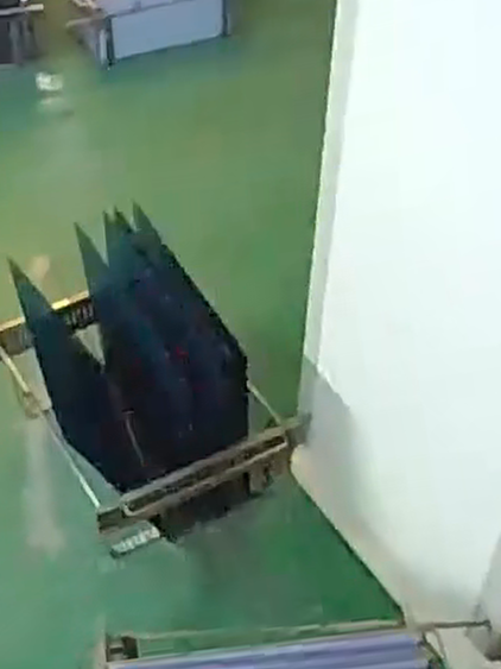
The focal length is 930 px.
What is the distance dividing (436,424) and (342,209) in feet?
1.170

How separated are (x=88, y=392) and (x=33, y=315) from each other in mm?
191

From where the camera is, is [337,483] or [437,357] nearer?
[437,357]

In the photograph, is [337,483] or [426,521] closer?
[426,521]

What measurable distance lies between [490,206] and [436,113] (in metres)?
0.141

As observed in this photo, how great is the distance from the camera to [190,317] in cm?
174.4

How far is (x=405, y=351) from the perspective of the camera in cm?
145.2

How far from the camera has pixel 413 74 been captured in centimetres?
125.8

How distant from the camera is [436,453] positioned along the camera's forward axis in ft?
4.799

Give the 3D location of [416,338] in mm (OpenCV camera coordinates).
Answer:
(241, 6, 1426)

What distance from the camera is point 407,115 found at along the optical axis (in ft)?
4.240

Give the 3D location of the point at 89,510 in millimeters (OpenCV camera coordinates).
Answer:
(-299, 327, 1704)

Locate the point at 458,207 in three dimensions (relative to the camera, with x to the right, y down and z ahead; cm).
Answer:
(26.9, -16.5, 127.2)

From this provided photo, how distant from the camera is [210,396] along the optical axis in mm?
1745

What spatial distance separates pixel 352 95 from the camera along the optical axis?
1.375 m

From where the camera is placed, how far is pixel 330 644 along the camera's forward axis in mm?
1247

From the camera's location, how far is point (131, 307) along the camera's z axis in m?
1.773

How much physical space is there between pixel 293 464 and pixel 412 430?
43.7cm

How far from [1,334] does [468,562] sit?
99.8 centimetres

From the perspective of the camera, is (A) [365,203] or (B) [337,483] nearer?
(A) [365,203]

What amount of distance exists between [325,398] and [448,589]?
38.8cm
